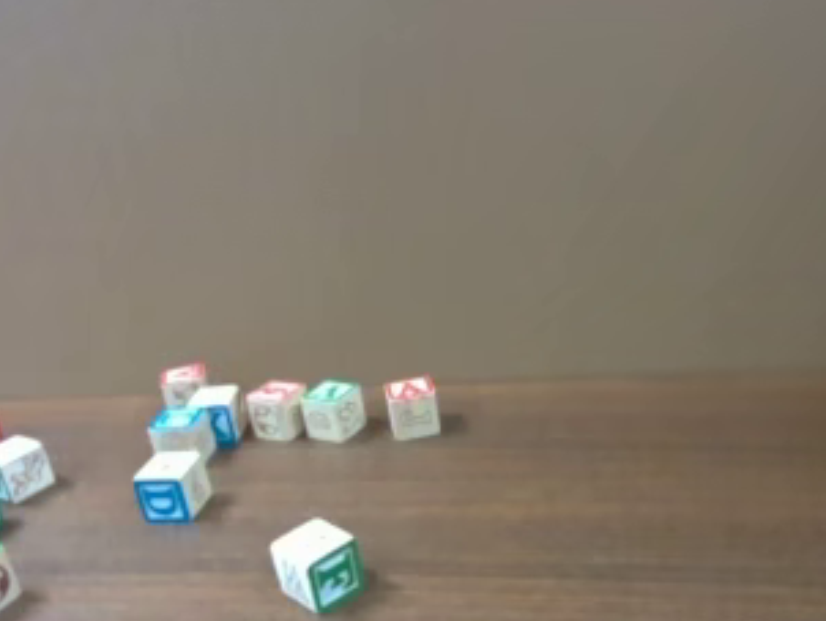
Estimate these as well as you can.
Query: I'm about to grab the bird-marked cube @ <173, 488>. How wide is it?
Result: 0.042 m
